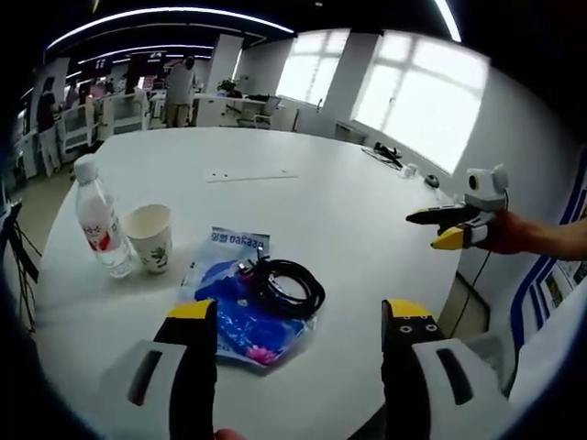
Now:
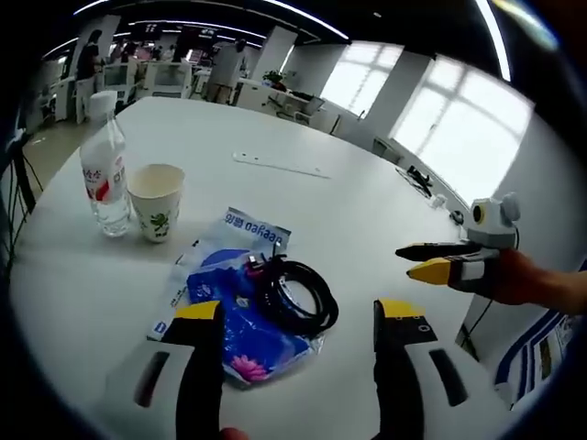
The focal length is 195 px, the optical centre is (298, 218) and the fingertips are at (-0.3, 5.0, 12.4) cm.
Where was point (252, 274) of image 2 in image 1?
[245, 278]
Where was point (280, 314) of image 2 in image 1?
[276, 306]
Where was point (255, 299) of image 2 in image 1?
[252, 298]
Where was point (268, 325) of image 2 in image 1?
[267, 317]
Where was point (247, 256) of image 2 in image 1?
[236, 264]
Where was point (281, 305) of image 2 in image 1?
[275, 297]
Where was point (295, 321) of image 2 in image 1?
[290, 308]
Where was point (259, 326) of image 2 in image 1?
[260, 319]
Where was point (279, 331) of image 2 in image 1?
[278, 319]
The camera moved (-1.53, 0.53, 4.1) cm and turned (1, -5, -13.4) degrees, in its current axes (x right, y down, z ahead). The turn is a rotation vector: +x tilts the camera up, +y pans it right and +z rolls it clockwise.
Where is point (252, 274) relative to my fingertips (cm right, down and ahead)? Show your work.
Match in image 1: (245, 278)
Lens distortion: small
Corrected for the turn = (245, 278) rotated by (-1, 5, 13.4) degrees = (250, 269)
Disparity in y = 269 - 274 = -5 px, too small to triangulate
Estimated depth ≈ 19.7 cm
Right of the camera ≈ -4.9 cm
Down from the camera ≈ 6.0 cm
Offset = (right, down, depth) - fingertips = (-4.9, 6.0, 19.7) - (-0.3, 5.0, 12.4) = (-4.6, 1.0, 7.3) cm
Is that point where the fingertips would close? no
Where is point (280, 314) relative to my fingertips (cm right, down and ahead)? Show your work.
Match in image 1: (276, 306)
Lens distortion: too large to triangulate
Estimated depth ≈ 18.0 cm
Right of the camera ≈ -1.9 cm
Down from the camera ≈ 9.9 cm
Offset = (right, down, depth) - fingertips = (-1.9, 9.9, 18.0) - (-0.3, 5.0, 12.4) = (-1.6, 4.9, 5.6) cm
Is that point where the fingertips would close? no
